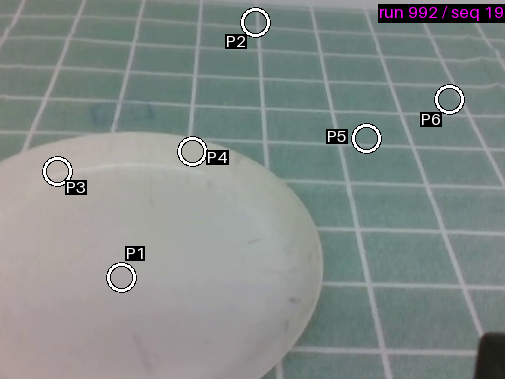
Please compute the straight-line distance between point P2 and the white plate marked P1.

About 28.1 cm

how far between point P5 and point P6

About 8.6 cm

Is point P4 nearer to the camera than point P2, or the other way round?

Point P4

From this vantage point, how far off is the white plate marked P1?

About 31.1 cm

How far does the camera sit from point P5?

About 41.4 cm

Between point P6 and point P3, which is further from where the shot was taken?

Point P6

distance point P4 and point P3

About 7.5 cm

